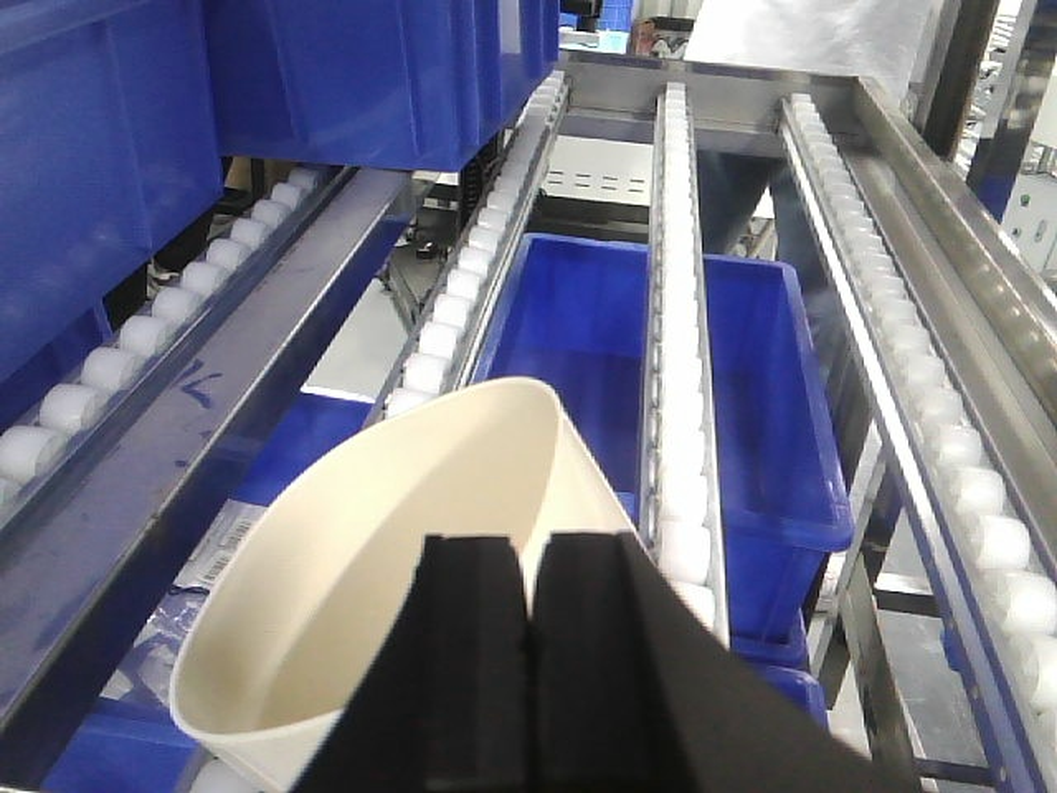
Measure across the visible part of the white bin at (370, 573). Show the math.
Real span ≈ 15.9 cm
Endpoints: (175, 719), (573, 423)
Span in the image = √((573 − 175)² + (719 − 423)²) = 496 px
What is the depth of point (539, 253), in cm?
118.5
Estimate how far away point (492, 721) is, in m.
0.076
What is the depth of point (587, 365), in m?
1.214
